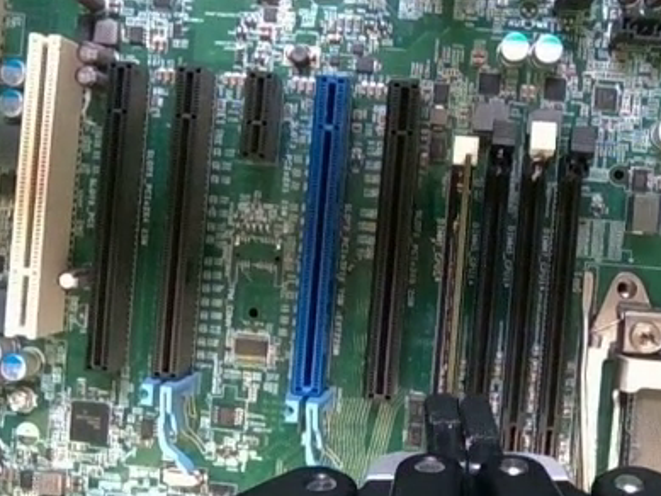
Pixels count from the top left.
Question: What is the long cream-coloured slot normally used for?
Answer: Plugging in an expansion card

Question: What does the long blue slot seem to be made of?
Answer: Plastic

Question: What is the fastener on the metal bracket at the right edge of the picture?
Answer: A screw

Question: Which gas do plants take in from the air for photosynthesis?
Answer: Plants take in carbon dioxide for photosynthesis.

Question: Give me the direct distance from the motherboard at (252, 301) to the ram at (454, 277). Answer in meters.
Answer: The real-world distance between the motherboard at (252, 301) and the ram at (454, 277) is approximately 0.060 m.

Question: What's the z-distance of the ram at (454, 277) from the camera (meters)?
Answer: The distance from the camera to the ram at (454, 277) is 0.189 m.

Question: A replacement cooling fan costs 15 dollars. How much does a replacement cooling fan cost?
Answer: A replacement cooling fan costs 15 dollars.

